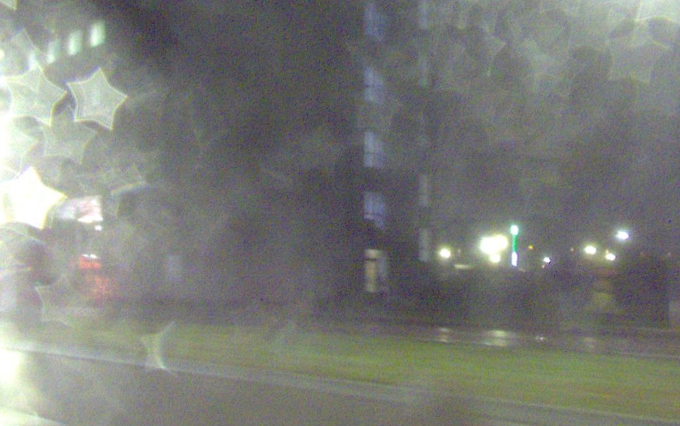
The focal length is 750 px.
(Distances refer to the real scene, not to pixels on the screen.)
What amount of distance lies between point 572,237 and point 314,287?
2655 centimetres

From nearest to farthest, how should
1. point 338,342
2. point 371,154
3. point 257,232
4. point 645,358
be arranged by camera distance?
point 645,358, point 338,342, point 257,232, point 371,154

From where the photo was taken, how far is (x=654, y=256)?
53594mm

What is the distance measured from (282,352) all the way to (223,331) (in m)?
4.08

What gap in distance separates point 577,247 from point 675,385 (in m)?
54.9

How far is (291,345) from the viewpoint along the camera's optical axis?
497 inches

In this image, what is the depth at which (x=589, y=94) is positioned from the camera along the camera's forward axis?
23.9 metres

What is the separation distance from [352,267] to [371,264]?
4973 mm

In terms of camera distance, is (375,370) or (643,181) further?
(643,181)

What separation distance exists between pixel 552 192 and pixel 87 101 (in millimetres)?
40131

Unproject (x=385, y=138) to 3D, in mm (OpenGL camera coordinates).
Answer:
(3041, 4883, -51039)

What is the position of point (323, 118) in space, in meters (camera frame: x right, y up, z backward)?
(-1.04, 5.60, -46.11)

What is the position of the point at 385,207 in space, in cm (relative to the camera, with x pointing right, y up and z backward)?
(297, 33, -5026)

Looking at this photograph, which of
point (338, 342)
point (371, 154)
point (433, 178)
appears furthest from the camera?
point (433, 178)

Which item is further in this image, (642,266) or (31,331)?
(642,266)

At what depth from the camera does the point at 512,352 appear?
454 inches

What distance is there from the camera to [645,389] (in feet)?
25.6

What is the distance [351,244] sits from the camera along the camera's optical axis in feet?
155

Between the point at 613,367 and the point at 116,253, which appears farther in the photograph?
the point at 116,253

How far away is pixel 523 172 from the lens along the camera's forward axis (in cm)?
2370

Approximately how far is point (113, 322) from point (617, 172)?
14704 millimetres

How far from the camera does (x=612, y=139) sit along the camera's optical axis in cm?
2435

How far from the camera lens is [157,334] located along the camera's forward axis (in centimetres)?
1509
